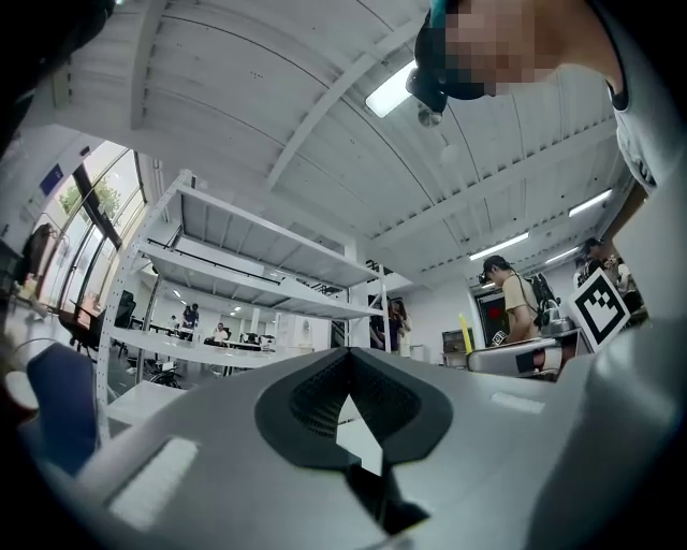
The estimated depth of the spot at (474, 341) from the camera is 340 centimetres.
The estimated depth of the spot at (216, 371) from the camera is 239 centimetres.
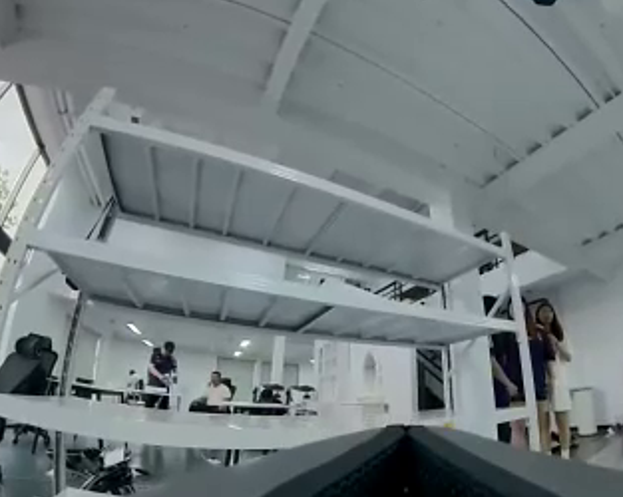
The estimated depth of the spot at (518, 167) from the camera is 196 centimetres.
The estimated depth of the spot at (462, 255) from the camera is 137 centimetres.
